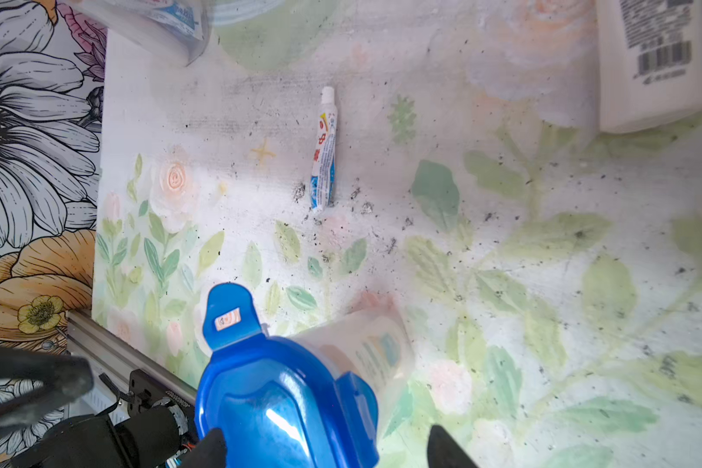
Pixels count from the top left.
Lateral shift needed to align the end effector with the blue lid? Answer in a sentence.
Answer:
To line the gripper up with the blue lid, it needs to move 1.3cm left.
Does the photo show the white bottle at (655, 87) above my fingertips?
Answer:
Yes.
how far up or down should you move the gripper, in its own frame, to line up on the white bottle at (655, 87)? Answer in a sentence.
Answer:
The TCP, moving up or down in the tool frame to center on the white bottle at (655, 87), needs to go 10.0cm up.
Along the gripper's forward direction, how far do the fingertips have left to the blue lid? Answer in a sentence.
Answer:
Along where the gripper points, the separation between its tips and the blue lid is 2.2cm.
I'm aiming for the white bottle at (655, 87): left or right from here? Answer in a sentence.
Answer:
With the gripper as reference, the white bottle at (655, 87) sits to the right.
